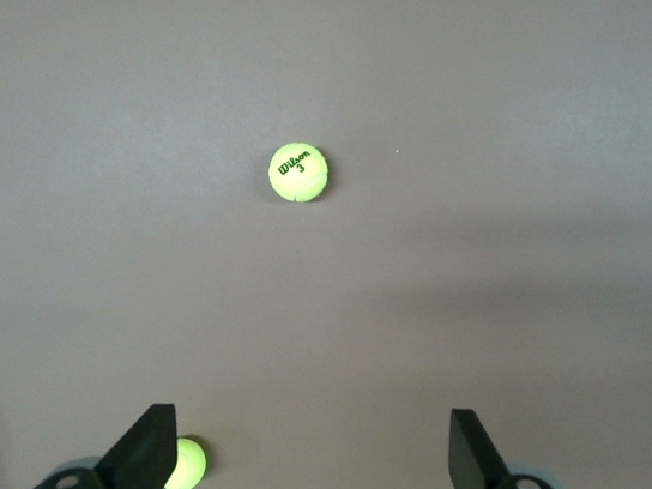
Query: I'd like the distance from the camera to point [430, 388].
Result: The camera is 61.9 cm from point [430, 388].
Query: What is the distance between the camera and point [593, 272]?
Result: I'd say 58.5 cm.
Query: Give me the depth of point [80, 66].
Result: Estimated at 58.6 cm.
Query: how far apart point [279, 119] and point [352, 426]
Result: Just about 42.0 cm.
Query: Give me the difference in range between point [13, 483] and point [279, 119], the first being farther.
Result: My estimate is 9.2 cm.
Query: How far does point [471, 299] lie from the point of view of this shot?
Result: Maybe 59.9 cm.
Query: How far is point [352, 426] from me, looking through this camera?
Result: I'd estimate 63.3 cm.
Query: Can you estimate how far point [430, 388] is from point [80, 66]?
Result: Somewhere around 60.9 cm.
